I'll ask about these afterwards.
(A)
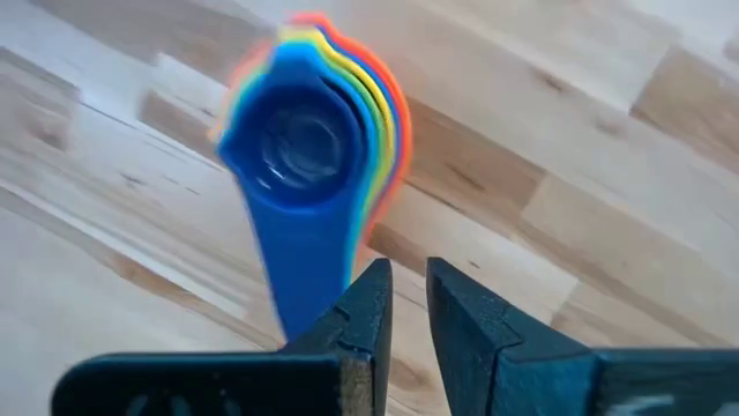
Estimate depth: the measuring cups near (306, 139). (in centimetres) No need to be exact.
16
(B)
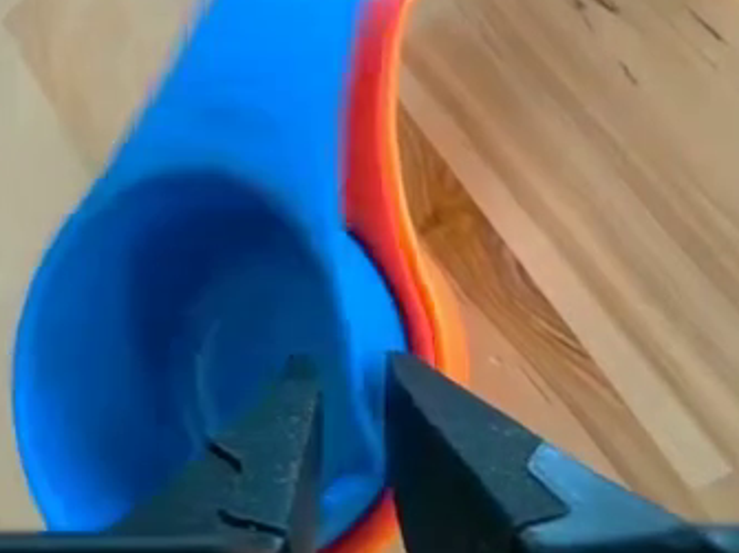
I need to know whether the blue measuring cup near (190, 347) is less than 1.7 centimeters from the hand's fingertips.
no
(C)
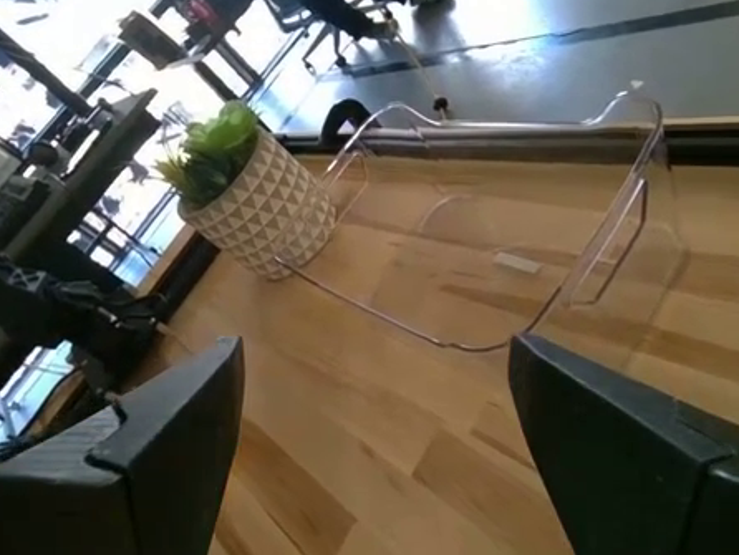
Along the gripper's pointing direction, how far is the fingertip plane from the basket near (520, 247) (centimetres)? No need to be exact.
30
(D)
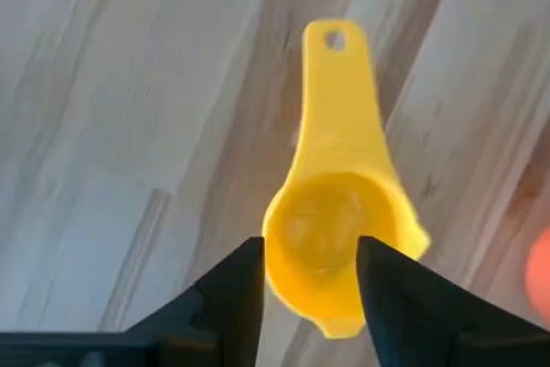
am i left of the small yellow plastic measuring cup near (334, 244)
yes
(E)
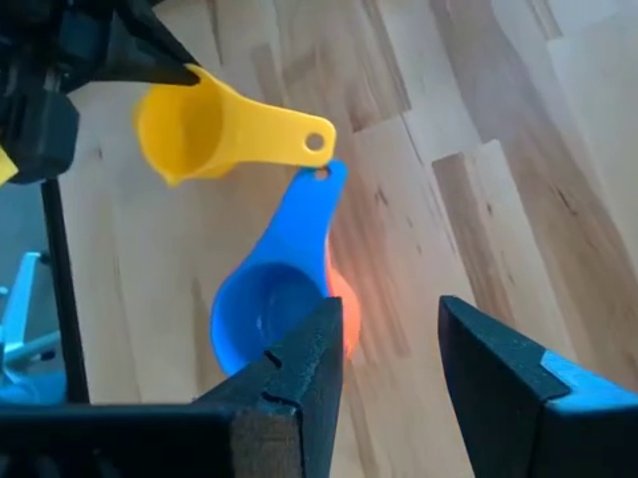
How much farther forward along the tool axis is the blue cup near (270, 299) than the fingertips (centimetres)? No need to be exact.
13
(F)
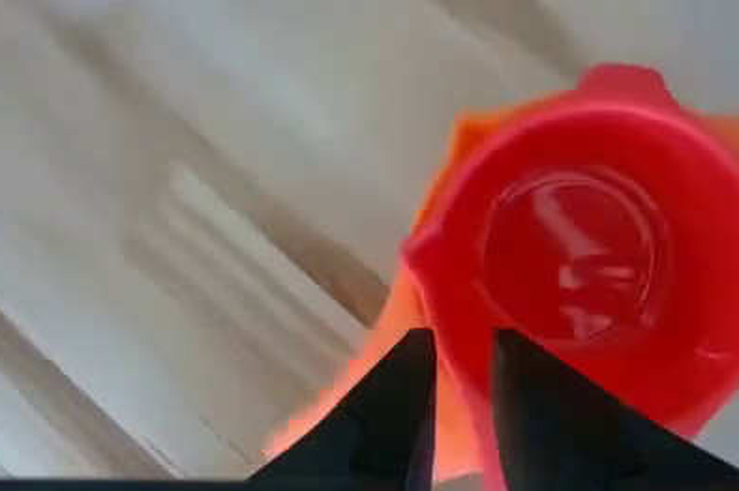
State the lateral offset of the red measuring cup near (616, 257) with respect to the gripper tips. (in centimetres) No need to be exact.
right 4
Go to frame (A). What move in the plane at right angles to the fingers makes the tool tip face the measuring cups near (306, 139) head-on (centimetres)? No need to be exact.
left 4, then up 3
